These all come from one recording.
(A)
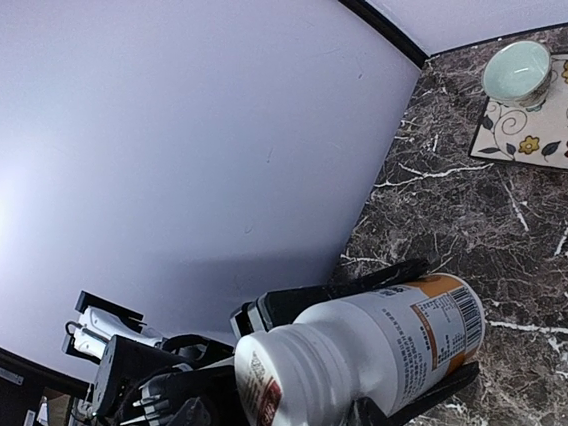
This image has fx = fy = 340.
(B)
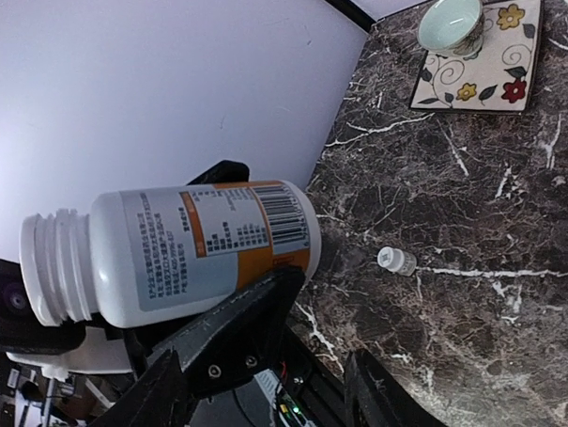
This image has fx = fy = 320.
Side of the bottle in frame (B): left.
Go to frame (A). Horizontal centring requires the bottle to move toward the left.
